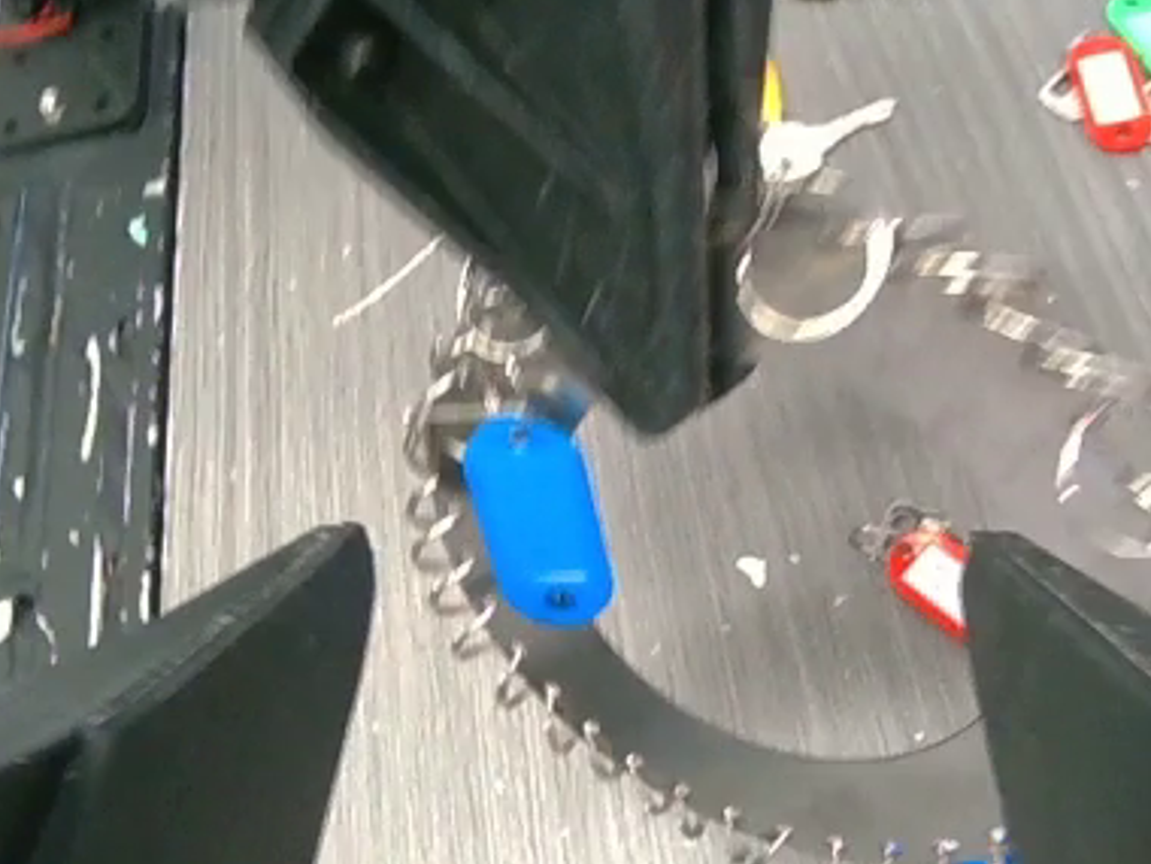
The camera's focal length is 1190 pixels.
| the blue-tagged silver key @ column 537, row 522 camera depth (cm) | 20.4 |
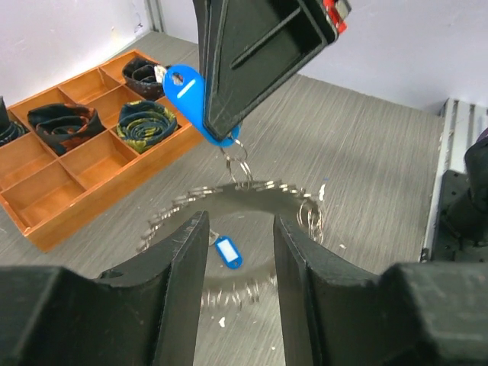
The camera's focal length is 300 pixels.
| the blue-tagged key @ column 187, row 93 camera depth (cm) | 14.7 |
